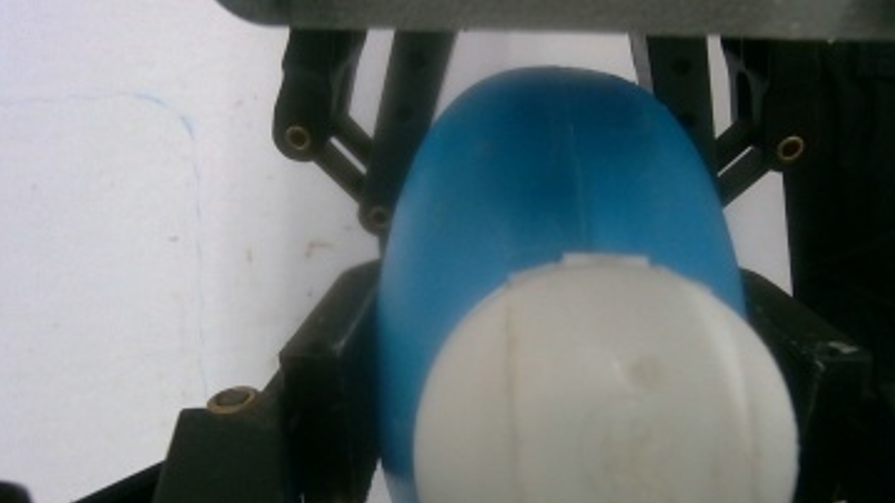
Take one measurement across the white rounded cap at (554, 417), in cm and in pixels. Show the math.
True size ≈ 4.1 cm
Edges: (420, 417), (791, 417)
Size in pixels = 791 - 420 = 371 px
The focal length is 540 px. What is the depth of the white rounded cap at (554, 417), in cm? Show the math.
Distance from the camera = focal length * true size / size in pixels = 540 * 4.1 / 371 = 6.0 cm
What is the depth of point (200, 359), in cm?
26.5
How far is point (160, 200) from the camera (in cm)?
26.9
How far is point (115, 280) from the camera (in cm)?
26.6
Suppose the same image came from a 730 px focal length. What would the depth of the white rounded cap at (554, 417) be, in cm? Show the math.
Distance from the camera = focal length * true size / size in pixels = 730 * 4.1 / 371 = 8.1 cm
